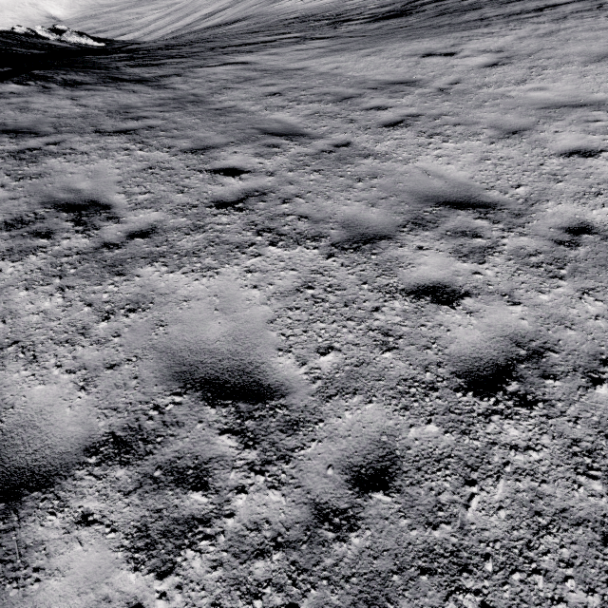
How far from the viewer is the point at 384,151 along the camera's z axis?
5.73m

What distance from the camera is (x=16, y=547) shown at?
2078 mm

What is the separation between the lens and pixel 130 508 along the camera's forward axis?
86.7 inches

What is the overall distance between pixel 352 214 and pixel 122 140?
5310 mm

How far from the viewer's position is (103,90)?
9.58 m

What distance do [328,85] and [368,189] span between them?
5.77 m

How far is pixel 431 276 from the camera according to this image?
354 cm

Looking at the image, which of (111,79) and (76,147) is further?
(111,79)

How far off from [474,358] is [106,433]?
330cm

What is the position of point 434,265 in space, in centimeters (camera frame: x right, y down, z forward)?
(157, -46, 365)

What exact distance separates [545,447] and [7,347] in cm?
497

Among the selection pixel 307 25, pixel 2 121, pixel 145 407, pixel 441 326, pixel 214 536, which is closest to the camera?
pixel 214 536

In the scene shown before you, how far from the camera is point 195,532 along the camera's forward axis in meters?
2.10

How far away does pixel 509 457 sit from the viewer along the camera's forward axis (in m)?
2.29

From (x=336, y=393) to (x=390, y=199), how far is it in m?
3.24

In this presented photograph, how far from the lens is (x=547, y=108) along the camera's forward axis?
598 centimetres

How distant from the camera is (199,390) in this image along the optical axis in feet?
9.01

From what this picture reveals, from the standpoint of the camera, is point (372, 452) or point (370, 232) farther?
point (370, 232)

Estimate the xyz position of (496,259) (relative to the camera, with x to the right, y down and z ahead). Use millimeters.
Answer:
(2324, -534, 3672)

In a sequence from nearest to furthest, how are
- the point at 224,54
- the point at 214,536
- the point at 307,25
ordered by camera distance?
1. the point at 214,536
2. the point at 224,54
3. the point at 307,25

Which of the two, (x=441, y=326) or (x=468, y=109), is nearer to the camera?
(x=441, y=326)

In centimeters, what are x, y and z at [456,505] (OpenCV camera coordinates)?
(106, 140, 211)

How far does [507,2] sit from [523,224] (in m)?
14.5
